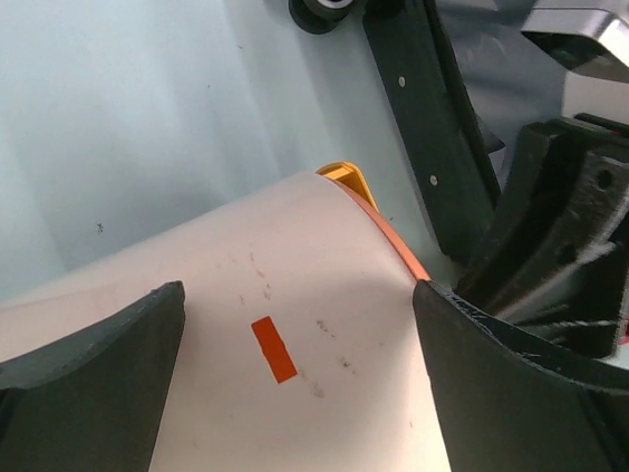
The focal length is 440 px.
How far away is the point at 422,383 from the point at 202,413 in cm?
7.1

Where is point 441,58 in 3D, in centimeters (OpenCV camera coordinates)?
(9.1, -12.8, 31.5)

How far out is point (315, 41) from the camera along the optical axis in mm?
408

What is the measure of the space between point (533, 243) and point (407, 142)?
0.724ft

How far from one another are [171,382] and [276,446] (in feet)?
0.125

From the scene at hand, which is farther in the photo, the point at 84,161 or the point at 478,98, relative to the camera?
the point at 478,98

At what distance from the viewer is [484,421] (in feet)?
0.299

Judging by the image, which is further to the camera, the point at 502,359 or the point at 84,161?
the point at 84,161

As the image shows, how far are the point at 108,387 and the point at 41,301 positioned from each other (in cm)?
9.0

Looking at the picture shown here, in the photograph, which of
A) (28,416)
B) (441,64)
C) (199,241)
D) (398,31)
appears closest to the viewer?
(28,416)

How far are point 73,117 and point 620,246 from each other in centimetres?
37.4

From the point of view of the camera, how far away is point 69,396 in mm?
78

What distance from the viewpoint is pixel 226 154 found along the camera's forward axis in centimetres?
37.6

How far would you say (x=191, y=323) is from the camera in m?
0.144

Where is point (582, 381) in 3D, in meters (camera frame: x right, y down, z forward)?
(0.039, 0.021, 0.065)

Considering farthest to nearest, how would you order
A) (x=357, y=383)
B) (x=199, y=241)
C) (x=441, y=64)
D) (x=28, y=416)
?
1. (x=441, y=64)
2. (x=199, y=241)
3. (x=357, y=383)
4. (x=28, y=416)

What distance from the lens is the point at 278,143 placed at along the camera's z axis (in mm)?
390

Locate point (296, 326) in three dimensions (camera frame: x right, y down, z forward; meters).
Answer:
(-0.006, 0.030, 0.143)

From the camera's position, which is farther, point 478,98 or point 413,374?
point 478,98

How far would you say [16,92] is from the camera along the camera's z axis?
0.334m

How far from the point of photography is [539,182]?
0.664 feet

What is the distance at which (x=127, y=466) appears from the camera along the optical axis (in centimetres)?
10.2

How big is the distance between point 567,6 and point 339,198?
118 mm
